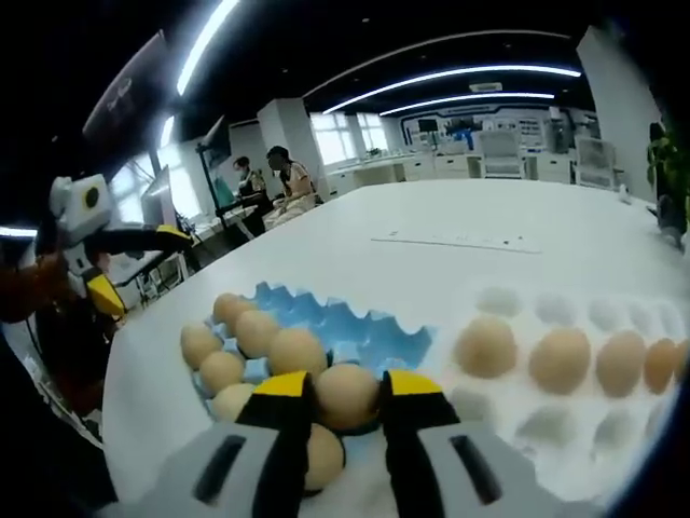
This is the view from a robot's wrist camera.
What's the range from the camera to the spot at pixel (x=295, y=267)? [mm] around 392 mm
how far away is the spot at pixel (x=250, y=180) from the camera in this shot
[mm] around 2447 mm
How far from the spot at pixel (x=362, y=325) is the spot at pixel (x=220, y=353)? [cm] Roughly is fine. around 12 cm
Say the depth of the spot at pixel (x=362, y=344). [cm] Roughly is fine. around 17 cm
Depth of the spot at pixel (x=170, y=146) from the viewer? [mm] around 2901 mm
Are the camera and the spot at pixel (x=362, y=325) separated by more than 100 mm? yep
